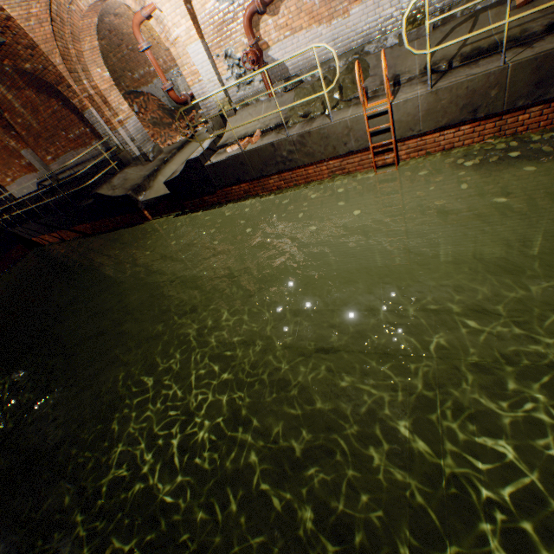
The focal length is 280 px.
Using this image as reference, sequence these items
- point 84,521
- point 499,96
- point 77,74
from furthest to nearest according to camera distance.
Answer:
point 77,74
point 84,521
point 499,96

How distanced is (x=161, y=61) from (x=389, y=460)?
17.1 meters

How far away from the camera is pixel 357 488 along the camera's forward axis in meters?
5.77

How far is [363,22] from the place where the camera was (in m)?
6.08

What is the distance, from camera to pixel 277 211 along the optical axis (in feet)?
25.6

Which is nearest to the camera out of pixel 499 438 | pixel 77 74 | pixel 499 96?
pixel 499 96

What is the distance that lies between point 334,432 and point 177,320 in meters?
7.63

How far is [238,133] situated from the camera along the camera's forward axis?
7641 mm

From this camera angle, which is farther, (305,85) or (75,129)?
(75,129)

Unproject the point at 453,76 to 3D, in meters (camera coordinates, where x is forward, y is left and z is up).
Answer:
(4.82, -3.07, 3.49)

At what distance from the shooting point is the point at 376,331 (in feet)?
25.2

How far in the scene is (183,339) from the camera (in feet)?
35.4

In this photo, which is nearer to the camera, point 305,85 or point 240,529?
point 240,529

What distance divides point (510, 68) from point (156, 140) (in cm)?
1271

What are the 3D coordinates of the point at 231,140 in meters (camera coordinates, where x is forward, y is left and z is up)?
(7.50, 1.23, 3.69)

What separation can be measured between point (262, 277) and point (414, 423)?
619cm

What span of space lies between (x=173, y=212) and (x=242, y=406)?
21.5 feet

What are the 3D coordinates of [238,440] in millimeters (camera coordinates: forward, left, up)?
(7281, 1013, -4289)

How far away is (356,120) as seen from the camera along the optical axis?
5.47 metres

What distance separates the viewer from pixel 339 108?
6.06 m

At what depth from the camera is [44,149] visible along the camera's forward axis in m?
11.8

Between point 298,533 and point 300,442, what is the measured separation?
1.65m

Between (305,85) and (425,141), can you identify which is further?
(305,85)
